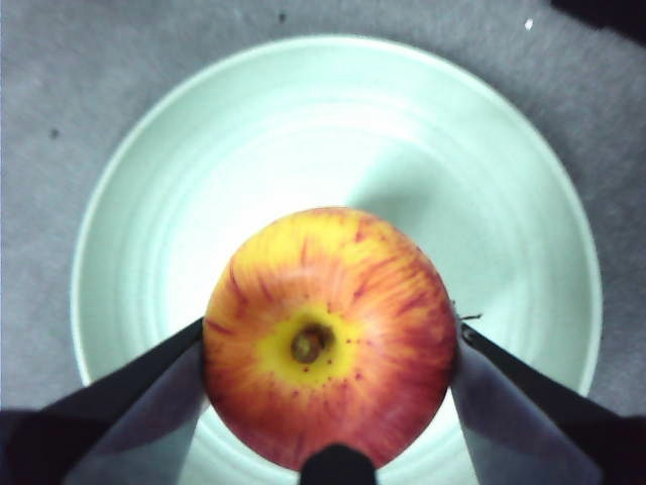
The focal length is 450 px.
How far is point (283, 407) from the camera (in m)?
0.112
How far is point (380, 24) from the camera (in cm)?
19.9
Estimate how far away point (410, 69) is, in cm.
17.6
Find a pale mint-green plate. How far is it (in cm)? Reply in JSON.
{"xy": [288, 126], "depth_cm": 19.5}
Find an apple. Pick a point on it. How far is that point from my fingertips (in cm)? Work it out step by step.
Where the fingertips would meet: at (330, 328), depth ≈ 13.4 cm
Apple: at (330, 317), depth ≈ 11.4 cm
Ahead = object depth - fingertip depth = 11.4 - 13.4 = -2.0 cm
Right of the fingertips ≈ 0.0 cm
Down from the fingertips ≈ -0.7 cm
Total distance = sqrt(ahead^2 + right^2 + down^2) = sqrt((-2.0)^2 + 0.0^2 + (-0.7)^2) = 2.1 cm
